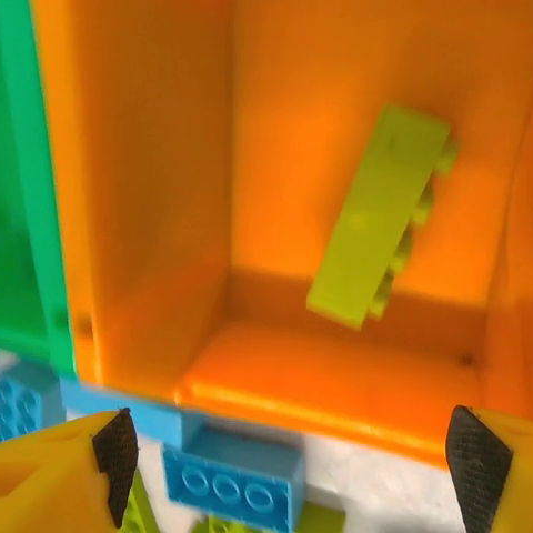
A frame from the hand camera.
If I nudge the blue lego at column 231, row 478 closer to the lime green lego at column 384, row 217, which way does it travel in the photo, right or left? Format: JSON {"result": "right"}
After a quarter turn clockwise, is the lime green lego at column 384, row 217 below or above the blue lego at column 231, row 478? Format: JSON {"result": "below"}
